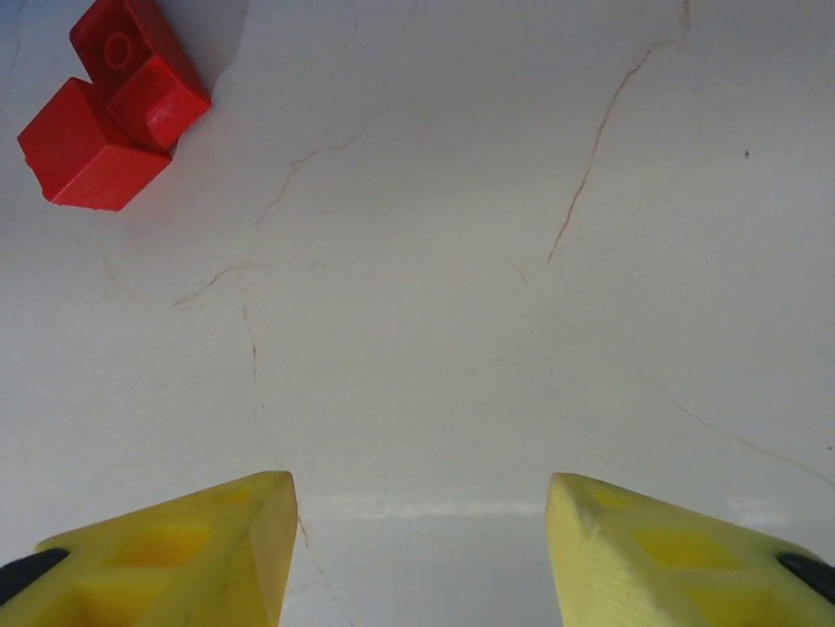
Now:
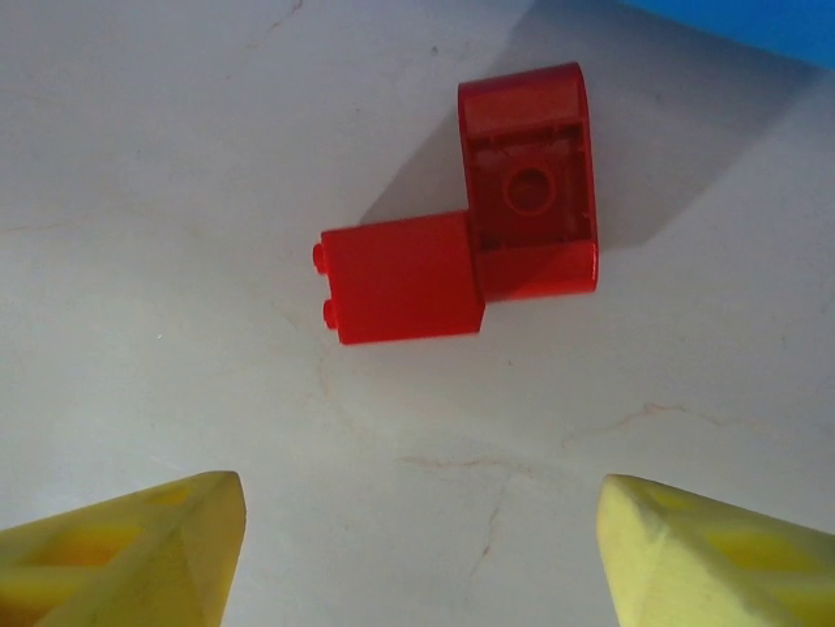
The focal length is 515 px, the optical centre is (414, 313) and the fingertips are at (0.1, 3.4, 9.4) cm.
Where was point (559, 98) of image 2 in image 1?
out of view
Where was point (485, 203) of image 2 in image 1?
[100, 73]
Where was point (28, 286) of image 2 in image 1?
out of view
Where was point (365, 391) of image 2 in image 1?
[135, 265]
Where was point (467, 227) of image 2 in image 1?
[82, 88]
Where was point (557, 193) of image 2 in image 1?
[131, 42]
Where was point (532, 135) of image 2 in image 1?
[103, 18]
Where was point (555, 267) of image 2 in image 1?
[156, 87]
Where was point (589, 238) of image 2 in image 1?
[153, 54]
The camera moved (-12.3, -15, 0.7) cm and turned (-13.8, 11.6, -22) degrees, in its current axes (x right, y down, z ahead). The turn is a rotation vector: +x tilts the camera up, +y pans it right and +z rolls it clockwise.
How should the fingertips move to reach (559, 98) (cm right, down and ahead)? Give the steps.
Match in image 1: out of view, so can't triangulate
Estimated depth ≈ 12.7 cm
Right of the camera = (x − centre x) × depth / focal length = (559 − 414) × 12.7 / 515 = 3.6 cm
Down from the camera = (y − centre y) × depth / focal length = (98 − 313) × 12.7 / 515 = -5.3 cm
From the fingertips = (right, down, depth) − fingertips = (3.6, -5.3, 12.7) − (0.1, 3.4, 9.4) = (3.5, -8.7, 3.3) cm
Between the fingers? no
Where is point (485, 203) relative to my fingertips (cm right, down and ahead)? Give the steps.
Match in image 1: (100, 73)
Lens distortion: small
Without the rotation = (100, 73) rotated by (13.8, -11.6, 22) degrees = (40, -334)
Shift in y = -334 − 203 = -537 px
Pixels from centre = -334 − 313 = -647 px
Depth = (focal length × move down − pixels from centre × move ahead) / shift = (515 × (-15) − (-647) × 0.7) / (-537) = (-7725 − (-452.9)) / (-537) = -7272.1 / (-537) = 13.5 cm
Right of the camera = (x − centre x) × depth / focal length = (485 − 414) × 13.5 / 515 = 1.9 cm
Down from the camera = (y − centre y) × depth / focal length = (203 − 313) × 13.5 / 515 = -2.9 cm
From the fingertips = (right, down, depth) − fingertips = (1.9, -2.9, 13.5) − (0.1, 3.4, 9.4) = (1.8, -6.3, 4.1) cm
Between the fingers? no
